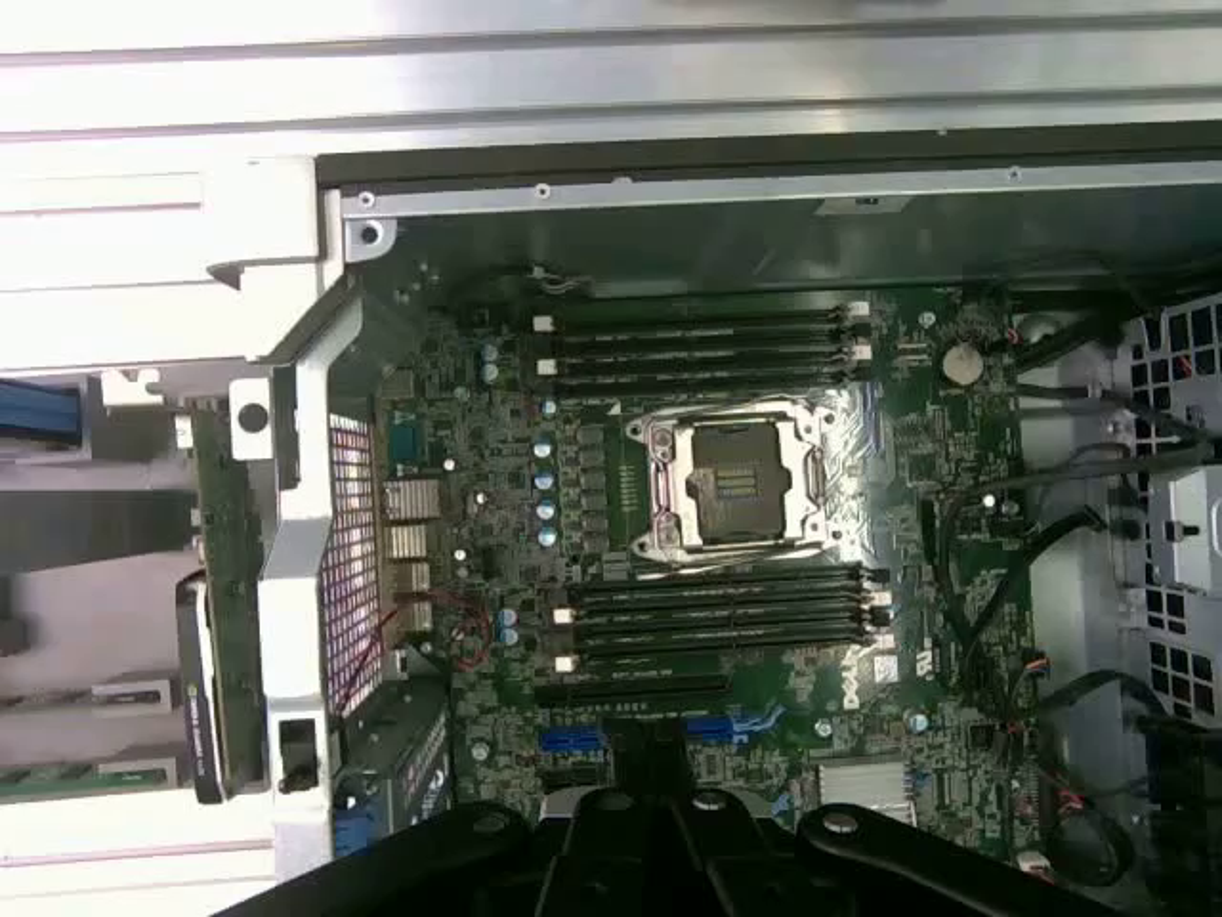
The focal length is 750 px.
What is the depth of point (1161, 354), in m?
0.35
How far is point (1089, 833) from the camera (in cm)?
36.0
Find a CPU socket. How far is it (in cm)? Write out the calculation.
Pixel: (736, 469)
Endpoints: (650, 485), (824, 477)
Size in the image = √((824 - 650)² + (485 - 477)²) = 174 px
Actual size ≈ 8.3 cm
Depth = focal length × actual size / size in the image = 750 × 8.3 / 174 = 35.8 cm
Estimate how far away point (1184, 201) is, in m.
0.24
